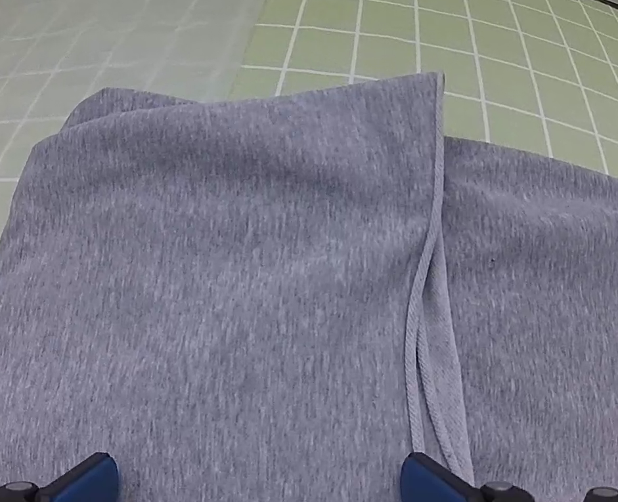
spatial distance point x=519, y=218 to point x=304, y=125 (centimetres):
10.2
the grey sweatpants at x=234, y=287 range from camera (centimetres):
18.5
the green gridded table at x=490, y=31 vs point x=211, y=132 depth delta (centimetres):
10.9
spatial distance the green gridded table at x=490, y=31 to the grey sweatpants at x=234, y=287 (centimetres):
26.5
